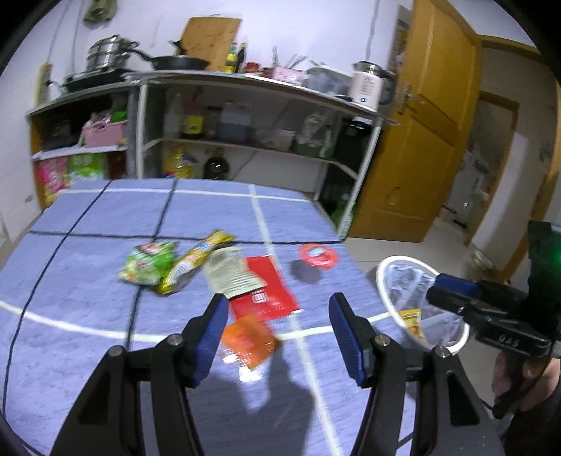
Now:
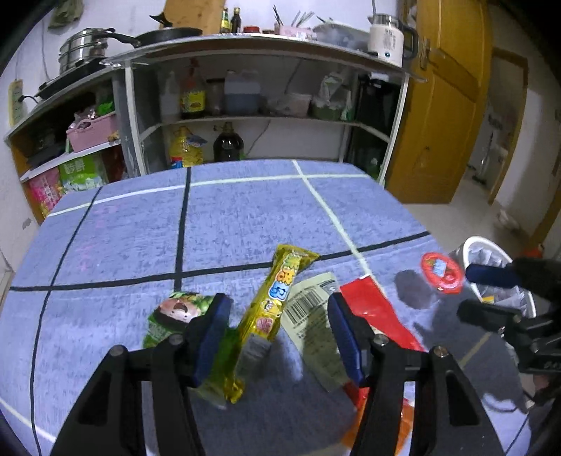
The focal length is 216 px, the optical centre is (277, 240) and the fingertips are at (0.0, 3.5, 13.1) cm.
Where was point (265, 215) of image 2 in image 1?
[215, 216]
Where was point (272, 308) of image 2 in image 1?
[198, 252]
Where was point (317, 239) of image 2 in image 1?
[244, 232]
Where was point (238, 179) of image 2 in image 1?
[206, 192]
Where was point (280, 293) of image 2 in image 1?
[205, 246]
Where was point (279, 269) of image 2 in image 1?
[208, 238]
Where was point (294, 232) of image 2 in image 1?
[231, 227]
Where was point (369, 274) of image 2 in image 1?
[270, 255]
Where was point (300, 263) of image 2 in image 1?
[223, 237]
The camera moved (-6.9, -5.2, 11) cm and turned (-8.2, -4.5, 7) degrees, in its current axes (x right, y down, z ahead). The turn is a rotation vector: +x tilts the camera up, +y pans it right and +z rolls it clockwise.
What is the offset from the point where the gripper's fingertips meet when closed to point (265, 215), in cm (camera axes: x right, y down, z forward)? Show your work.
In image 1: (215, 216)
Lens distortion: too large to triangulate
Depth by eye ≈ 23.6 cm
Right of the camera = (x - centre x) × depth / focal length = (265 - 277) × 23.6 / 216 = -1.3 cm
Down from the camera = (y - centre y) × depth / focal length = (215 - 240) × 23.6 / 216 = -2.7 cm
Offset = (right, down, depth) - fingertips = (-1.3, -2.7, 23.6) - (0.0, 3.5, 13.1) = (-1.3, -6.2, 10.5) cm
Between the fingers? no
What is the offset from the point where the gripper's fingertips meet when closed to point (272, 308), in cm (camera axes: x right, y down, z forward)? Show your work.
In image 1: (198, 252)
Lens distortion: small
With the camera's turn undone = (198, 252) rotated by (8.2, 4.5, -7) degrees = (217, 229)
Disparity in y = 229 - 308 = -79 px
Pixels from centre = 229 - 240 = -11 px
Depth = (focal length × move down - pixels from centre × move ahead) / disparity = (216 × (-5.2) - (-11) × 11) / (-79) = (-1123.2 - (-121)) / (-79) = -1002.2 / (-79) = 12.7 cm
Right of the camera = (x - centre x) × depth / focal length = (272 - 277) × 12.7 / 216 = -0.3 cm
Down from the camera = (y - centre y) × depth / focal length = (308 - 240) × 12.7 / 216 = 4.0 cm
Offset = (right, down, depth) - fingertips = (-0.3, 4.0, 12.7) - (0.0, 3.5, 13.1) = (-0.3, 0.5, -0.4) cm
Between the fingers? yes
